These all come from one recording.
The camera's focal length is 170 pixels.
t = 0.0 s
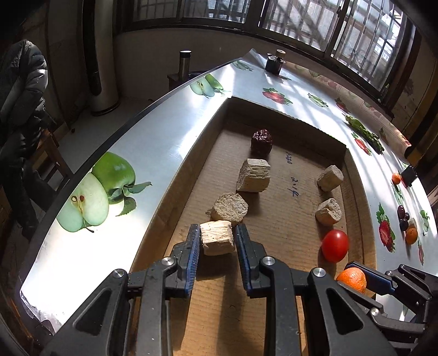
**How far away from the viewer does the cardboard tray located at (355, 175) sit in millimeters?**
Approx. 173mm.

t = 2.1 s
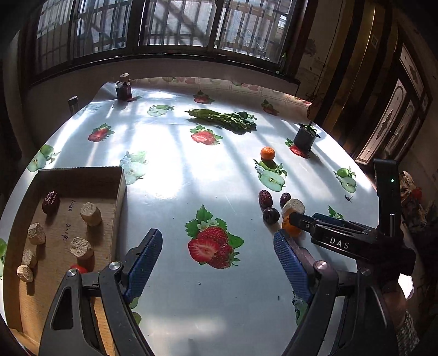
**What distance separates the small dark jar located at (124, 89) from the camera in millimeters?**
Approx. 448mm.

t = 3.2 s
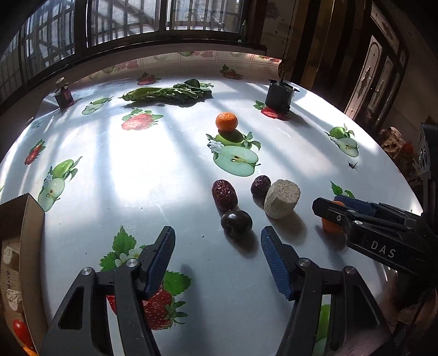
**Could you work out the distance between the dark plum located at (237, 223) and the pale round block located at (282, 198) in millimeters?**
Approx. 45mm.

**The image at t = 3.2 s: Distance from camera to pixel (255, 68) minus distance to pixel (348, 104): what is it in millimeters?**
Approx. -1216mm.

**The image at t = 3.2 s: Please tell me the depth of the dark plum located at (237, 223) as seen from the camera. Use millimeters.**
Approx. 134mm.

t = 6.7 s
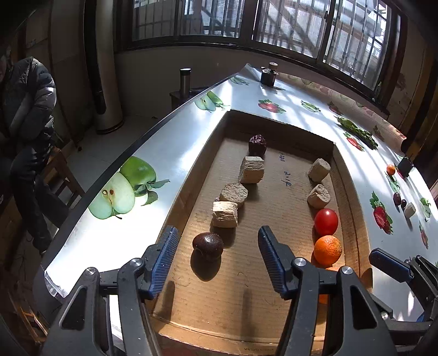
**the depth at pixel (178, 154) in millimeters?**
Approx. 222mm.

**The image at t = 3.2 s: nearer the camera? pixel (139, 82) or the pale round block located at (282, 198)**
The pale round block located at (282, 198).

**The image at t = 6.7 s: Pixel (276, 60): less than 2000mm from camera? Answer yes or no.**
Yes.

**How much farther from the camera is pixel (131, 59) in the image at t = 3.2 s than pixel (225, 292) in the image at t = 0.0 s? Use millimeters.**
637mm.

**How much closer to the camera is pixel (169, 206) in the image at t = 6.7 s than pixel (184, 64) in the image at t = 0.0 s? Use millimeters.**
657mm.

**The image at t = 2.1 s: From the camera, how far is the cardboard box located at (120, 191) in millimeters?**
Approx. 201mm.

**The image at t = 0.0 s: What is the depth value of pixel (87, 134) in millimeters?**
Approx. 1156mm.

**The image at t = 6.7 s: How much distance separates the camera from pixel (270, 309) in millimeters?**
Approx. 112mm.

